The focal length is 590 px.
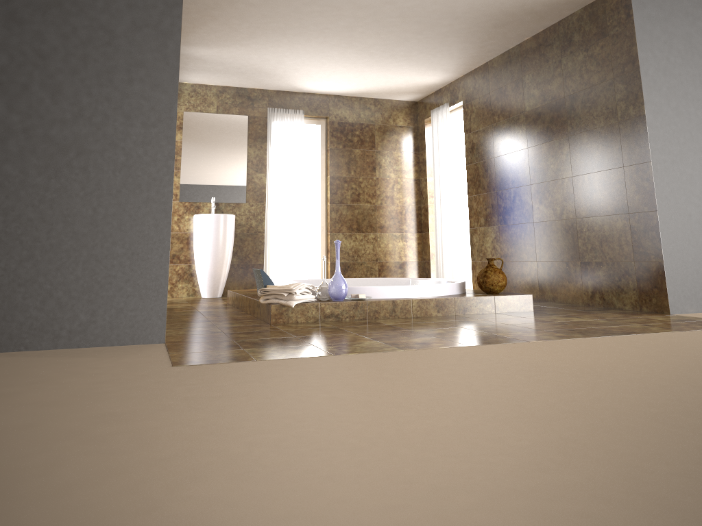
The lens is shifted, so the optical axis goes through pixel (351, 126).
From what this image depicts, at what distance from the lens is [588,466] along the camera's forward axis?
118cm

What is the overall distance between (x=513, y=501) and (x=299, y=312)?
2970 millimetres

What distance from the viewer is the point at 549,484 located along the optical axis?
1.10 meters

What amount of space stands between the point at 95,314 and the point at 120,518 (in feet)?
7.11

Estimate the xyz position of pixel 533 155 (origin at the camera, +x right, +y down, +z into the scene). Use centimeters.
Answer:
(174, 28, 564)

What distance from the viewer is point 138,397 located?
72.1 inches

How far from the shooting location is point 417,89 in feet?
24.8

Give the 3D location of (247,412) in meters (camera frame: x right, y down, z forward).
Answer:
(-0.28, 0.79, 1.64)

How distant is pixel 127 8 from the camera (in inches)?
130

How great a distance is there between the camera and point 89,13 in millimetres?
3224

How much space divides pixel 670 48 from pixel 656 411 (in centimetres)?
373

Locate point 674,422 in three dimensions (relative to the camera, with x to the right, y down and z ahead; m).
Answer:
(0.81, 0.74, 1.48)

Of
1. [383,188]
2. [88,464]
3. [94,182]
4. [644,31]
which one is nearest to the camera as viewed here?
[88,464]

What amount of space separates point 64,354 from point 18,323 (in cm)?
32

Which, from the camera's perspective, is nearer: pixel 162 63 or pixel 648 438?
pixel 648 438

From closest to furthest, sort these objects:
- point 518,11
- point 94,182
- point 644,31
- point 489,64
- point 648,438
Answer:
point 648,438 < point 94,182 < point 644,31 < point 518,11 < point 489,64

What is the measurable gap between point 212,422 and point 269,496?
55 cm

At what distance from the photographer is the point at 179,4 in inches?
134

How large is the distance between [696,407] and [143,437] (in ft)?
4.80

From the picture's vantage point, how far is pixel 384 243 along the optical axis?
7566 millimetres

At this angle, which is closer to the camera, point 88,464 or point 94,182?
point 88,464

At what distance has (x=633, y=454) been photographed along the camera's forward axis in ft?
4.12

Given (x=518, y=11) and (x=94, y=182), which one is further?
(x=518, y=11)
